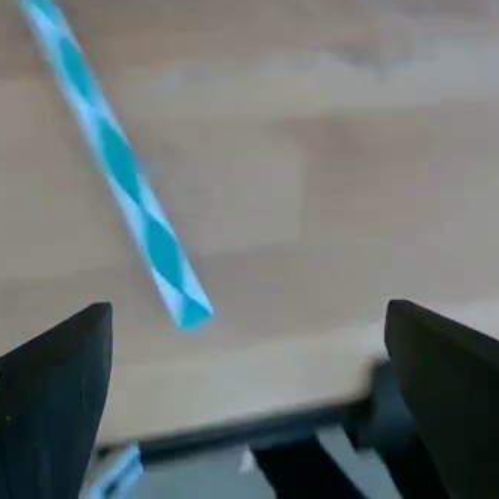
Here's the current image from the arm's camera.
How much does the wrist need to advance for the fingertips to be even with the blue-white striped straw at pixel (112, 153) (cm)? around 5.9 cm
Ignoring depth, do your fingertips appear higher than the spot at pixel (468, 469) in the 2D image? yes
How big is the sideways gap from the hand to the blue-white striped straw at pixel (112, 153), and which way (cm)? 3.9 cm to the left
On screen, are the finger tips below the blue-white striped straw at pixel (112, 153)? yes
